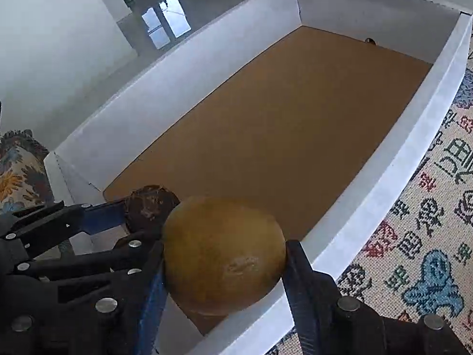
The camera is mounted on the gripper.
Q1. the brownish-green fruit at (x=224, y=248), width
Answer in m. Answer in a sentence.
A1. The true width of the brownish-green fruit at (x=224, y=248) is 0.044 metres.

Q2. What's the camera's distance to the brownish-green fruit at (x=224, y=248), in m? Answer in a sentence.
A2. Relative to the camera, the brownish-green fruit at (x=224, y=248) sits at a depth of 0.096 metres.

